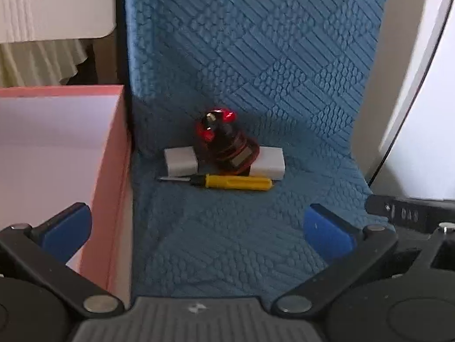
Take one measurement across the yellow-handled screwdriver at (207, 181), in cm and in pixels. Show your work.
Actual size: about 16.4 cm
Edges: (157, 179), (272, 184)
Size in the image = sqrt((272 - 157)^2 + (184 - 179)^2) = 115 px
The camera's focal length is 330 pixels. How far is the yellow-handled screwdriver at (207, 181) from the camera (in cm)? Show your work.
Depth = focal length * actual size / size in the image = 330 * 16.4 / 115 = 47.1 cm
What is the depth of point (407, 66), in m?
0.485
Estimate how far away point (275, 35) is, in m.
0.413
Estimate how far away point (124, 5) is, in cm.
39.6
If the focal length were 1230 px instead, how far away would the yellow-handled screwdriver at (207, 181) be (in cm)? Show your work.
Depth = focal length * actual size / size in the image = 1230 * 16.4 / 115 = 175.4 cm
